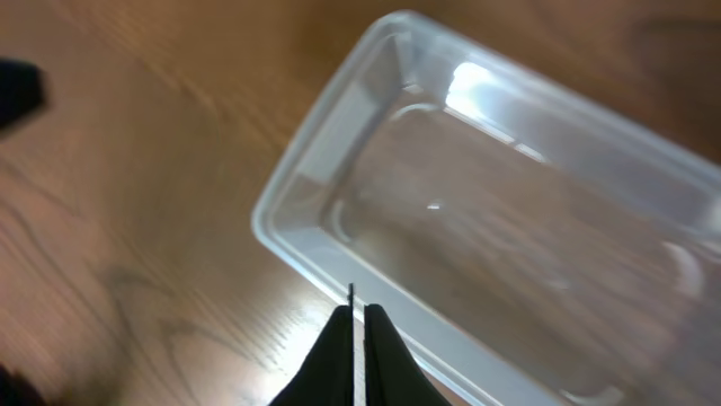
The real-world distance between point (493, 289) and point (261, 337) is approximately 22 centimetres.
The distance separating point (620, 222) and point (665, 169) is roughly 5 centimetres.
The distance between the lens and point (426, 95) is 33 centimetres.
